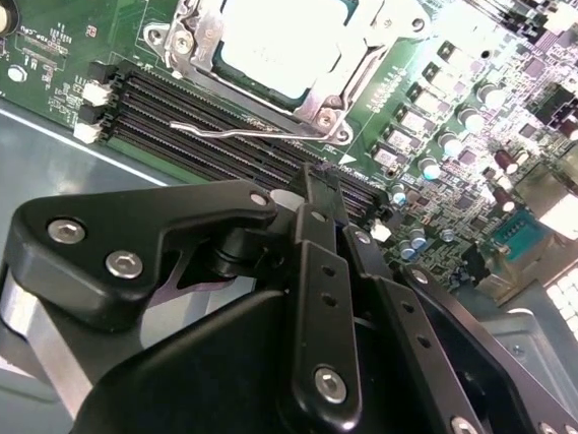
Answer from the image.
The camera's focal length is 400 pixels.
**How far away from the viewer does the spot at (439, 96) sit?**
about 176mm

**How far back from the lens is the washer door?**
I'd need a view that shows the washer door, and this one doesn't.

